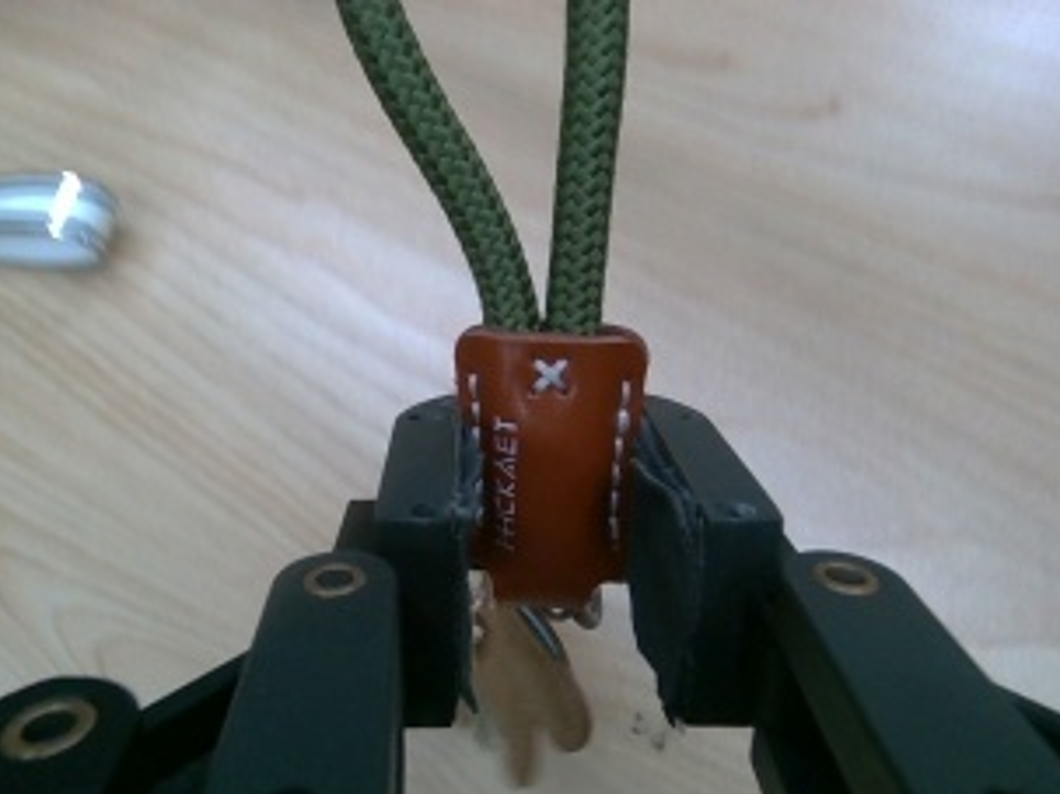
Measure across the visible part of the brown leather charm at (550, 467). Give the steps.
True size ≈ 3.2 cm
Edges: (550, 334), (550, 603)
Size in pixels = 603 − 334 = 269 px
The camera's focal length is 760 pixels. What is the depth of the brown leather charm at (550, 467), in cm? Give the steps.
Distance = focal length × true size / size in pixels = 760 × 3.2 / 269 = 9.0 cm
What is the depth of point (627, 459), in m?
0.089
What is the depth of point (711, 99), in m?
0.217
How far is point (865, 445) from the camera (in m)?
0.183
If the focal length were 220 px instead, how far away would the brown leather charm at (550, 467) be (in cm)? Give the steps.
Distance = focal length × true size / size in pixels = 220 × 3.2 / 269 = 2.6 cm
